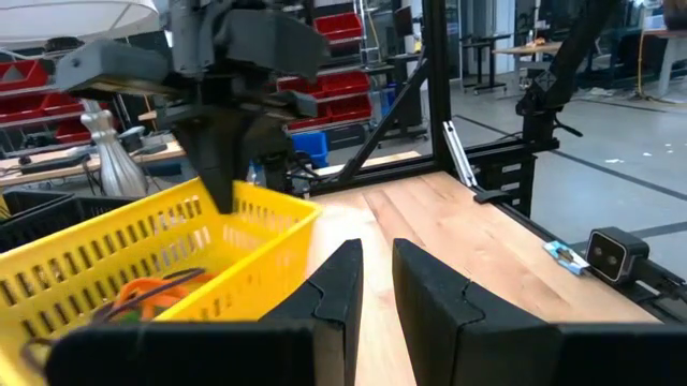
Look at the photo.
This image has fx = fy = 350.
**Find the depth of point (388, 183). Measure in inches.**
29.5 inches

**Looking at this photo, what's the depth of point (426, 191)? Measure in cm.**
68.2 centimeters

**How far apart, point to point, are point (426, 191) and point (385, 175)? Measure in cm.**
11.3 centimeters

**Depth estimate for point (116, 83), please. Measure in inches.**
7.5 inches

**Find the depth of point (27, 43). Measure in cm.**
46.0 centimeters

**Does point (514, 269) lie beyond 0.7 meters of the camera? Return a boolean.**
false

